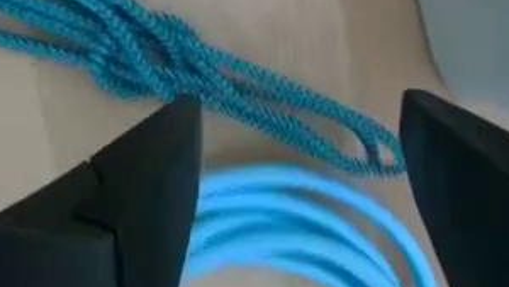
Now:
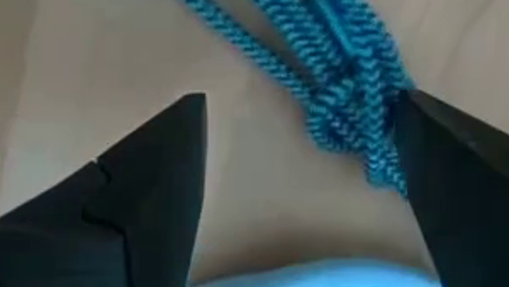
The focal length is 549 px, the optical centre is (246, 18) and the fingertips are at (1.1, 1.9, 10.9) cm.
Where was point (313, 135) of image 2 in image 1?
[103, 86]
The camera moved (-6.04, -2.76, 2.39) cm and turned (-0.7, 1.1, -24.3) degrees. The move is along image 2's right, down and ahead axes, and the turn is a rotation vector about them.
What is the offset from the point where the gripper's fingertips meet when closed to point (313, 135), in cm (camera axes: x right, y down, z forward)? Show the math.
Same point in image 1: (103, 86)
Lens distortion: small
Without the rotation = (103, 86) rotated by (0.7, -1.1, 24.3) degrees = (78, 12)
Parallax in x = 78 − 313 = -235 px
Pixels from centre = 78 − 246 = -168 px
Depth = (focal length × move right − pixels from centre × move ahead) ÷ parallax = (549 × (-6.04) − (-168) × 2.39) ÷ (-235) = (-3315.96 − (-401.52)) ÷ (-235) = -2914.44 ÷ (-235) = 12.4 cm
Right of the camera = (x − centre x) × depth ÷ focal length = (313 − 246) × 12.4 ÷ 549 = 1.5 cm
Down from the camera = (y − centre y) × depth ÷ focal length = (135 − 18) × 12.4 ÷ 549 = 2.6 cm
Offset = (right, down, depth) − fingertips = (1.5, 2.6, 12.4) − (1.1, 1.9, 10.9) = (0.4, 0.7, 1.5) cm
Between the fingers? maybe
